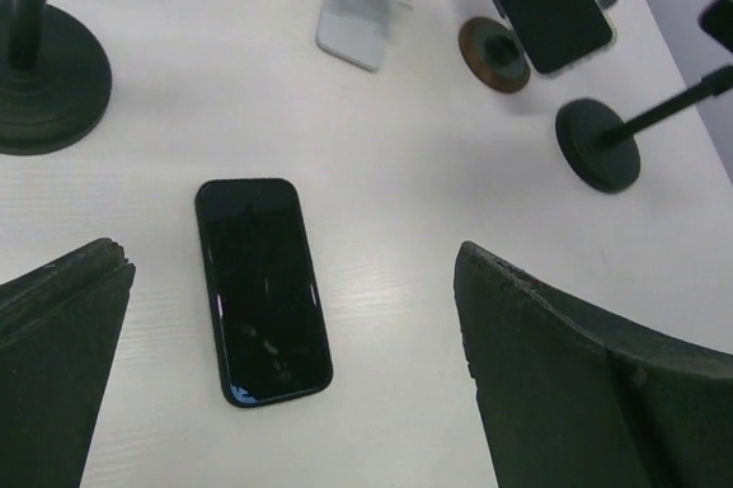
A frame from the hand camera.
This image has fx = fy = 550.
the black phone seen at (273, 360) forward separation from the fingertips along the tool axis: 0.057 m.
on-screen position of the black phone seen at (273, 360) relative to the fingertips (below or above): Below.
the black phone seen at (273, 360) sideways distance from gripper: Left by 0.017 m.
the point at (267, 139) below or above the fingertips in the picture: Above.
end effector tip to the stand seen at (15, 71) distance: 0.279 m.
